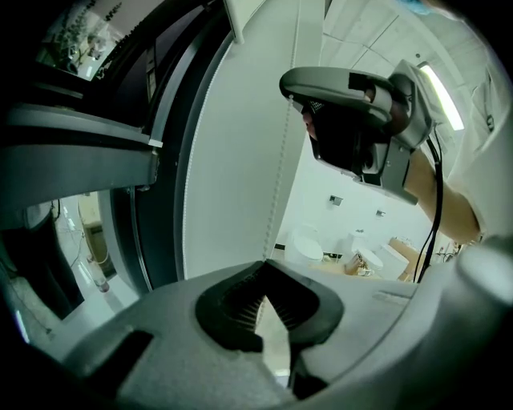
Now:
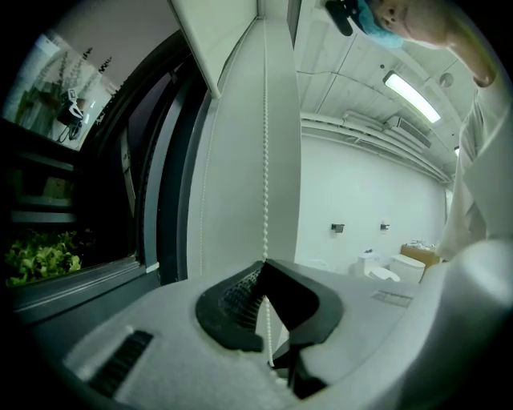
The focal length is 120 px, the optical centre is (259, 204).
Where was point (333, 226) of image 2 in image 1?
[331, 197]
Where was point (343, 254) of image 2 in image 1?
[335, 227]
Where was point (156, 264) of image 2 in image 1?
[160, 143]
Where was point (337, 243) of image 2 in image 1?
[333, 215]
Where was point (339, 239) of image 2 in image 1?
[335, 212]
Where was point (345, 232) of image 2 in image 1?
[342, 207]
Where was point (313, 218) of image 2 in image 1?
[314, 185]
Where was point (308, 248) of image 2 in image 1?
[303, 213]
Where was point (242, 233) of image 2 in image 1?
[252, 124]
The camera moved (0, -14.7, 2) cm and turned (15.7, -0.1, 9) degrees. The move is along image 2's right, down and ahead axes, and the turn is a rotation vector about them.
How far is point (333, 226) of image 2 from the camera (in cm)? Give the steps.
In image 1: (331, 197)
Lens distortion: too large to triangulate
Estimated depth ≈ 164.8 cm
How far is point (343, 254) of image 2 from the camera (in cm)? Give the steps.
In image 1: (335, 227)
Lens distortion: too large to triangulate
Estimated depth ≈ 161.2 cm
